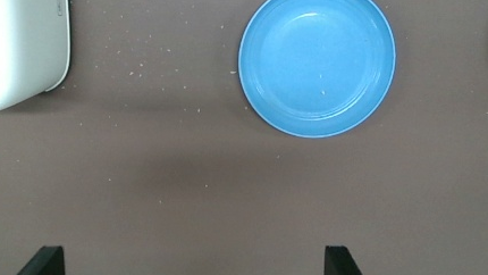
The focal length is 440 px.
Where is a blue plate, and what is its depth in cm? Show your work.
Position in the image: (317, 56)
Edge pixels: (238, 59), (394, 59)
Apparent size = 394 - 238 = 156 px
True size ~ 19.7 cm
Depth = focal length * true size / apparent size = 440 * 19.7 / 156 = 55.6 cm
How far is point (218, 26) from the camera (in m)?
0.565
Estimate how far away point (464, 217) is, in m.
0.622
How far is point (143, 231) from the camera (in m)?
0.619
